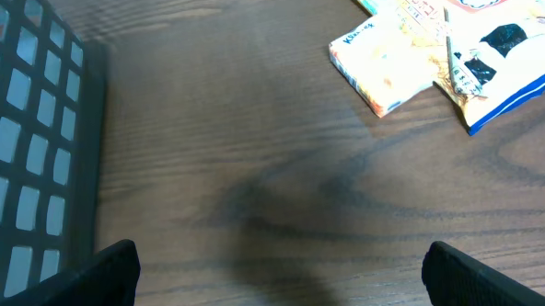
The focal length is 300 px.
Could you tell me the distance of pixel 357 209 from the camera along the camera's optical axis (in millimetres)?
222

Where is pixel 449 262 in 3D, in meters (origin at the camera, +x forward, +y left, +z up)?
(0.079, -0.048, -0.029)

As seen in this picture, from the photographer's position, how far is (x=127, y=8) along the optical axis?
0.345 meters

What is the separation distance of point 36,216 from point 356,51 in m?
0.253

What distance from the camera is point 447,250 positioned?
0.267 feet

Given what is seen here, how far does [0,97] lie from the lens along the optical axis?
0.172 metres

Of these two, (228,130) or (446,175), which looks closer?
(446,175)

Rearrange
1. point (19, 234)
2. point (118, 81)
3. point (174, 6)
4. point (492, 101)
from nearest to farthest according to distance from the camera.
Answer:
point (19, 234) < point (492, 101) < point (118, 81) < point (174, 6)

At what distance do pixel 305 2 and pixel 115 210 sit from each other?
10.50 inches

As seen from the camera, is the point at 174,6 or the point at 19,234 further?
the point at 174,6

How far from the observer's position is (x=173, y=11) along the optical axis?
1.083 feet

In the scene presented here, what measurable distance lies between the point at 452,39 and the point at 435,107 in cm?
5.2

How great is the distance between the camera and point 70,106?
0.238m

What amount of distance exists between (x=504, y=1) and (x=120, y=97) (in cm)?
34.4

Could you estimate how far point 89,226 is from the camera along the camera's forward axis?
0.247 meters

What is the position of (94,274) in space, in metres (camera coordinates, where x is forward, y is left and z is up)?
(0.077, 0.045, -0.031)

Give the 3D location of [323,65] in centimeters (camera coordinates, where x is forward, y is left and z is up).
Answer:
(27.0, -4.7, 7.9)

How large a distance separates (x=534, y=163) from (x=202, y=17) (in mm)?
324

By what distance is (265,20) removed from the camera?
11.88 inches

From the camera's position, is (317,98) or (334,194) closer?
(334,194)

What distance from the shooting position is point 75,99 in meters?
0.245

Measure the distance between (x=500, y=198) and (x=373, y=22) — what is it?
16.6 cm

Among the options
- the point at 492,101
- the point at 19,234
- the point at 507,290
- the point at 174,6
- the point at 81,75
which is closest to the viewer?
the point at 507,290
